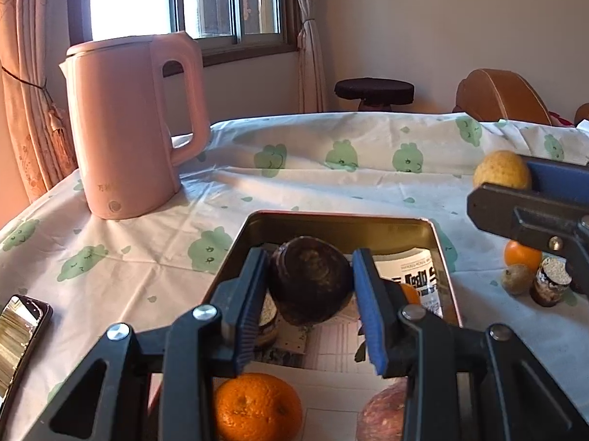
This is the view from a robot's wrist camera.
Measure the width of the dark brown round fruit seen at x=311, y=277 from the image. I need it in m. 0.033 meters.
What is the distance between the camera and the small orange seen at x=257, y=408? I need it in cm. 10.5 centimeters.
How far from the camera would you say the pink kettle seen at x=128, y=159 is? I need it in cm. 29.4 centimeters.
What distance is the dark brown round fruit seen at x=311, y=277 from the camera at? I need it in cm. 10.9 centimeters.
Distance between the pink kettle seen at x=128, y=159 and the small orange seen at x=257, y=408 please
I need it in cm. 29.4 centimeters.
